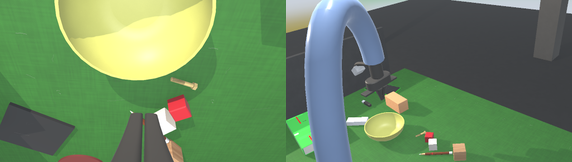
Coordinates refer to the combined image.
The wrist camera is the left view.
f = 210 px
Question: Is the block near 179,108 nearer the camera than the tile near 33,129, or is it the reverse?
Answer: block

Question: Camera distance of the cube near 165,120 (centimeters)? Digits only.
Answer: 30.4

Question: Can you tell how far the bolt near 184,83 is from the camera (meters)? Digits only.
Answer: 0.283

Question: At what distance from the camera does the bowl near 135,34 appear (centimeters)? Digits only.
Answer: 23.8

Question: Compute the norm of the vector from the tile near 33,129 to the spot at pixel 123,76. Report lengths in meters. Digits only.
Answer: 0.219

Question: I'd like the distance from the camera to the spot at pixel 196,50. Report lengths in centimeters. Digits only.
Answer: 20.6

